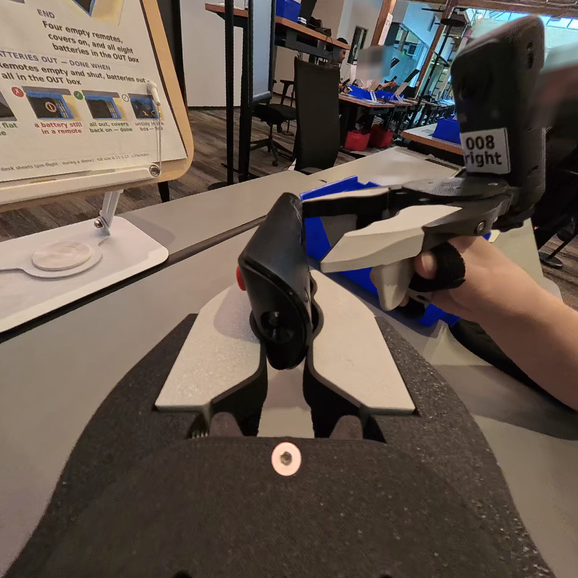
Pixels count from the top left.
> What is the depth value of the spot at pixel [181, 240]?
~419 millimeters
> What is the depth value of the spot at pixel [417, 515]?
~43 millimeters
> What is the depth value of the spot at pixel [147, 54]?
~260 millimeters
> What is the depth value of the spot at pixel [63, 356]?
~245 millimeters
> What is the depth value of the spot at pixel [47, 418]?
~206 millimeters
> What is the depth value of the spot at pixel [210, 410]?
~62 millimeters
